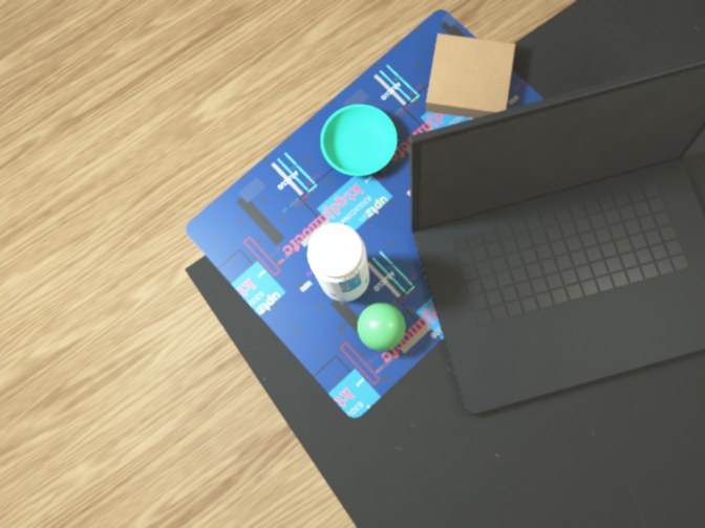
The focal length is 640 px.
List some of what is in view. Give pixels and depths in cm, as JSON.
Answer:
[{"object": "box", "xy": [469, 77], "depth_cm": 82.8}, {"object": "bowl", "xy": [359, 139], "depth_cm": 84.2}, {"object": "ball", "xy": [381, 327], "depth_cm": 73.2}, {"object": "jar", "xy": [339, 262], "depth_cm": 65.8}]

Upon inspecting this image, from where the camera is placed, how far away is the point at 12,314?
1.507 metres

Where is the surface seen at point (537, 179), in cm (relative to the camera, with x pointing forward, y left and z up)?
(74.9, -21.7, 9.9)

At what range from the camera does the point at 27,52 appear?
65.44 inches

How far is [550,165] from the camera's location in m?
0.721

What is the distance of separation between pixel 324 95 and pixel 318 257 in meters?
1.015

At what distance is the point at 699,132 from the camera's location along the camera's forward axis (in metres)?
0.745

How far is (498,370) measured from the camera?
2.485 feet

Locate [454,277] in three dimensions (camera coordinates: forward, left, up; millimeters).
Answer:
(786, -125, -16)

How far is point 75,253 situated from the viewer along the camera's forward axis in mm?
1533

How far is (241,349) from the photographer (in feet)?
2.601

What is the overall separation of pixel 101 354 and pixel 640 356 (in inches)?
45.97

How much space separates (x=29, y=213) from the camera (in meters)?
1.562

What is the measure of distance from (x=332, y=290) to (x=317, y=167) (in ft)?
0.635

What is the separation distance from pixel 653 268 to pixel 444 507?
37.9cm
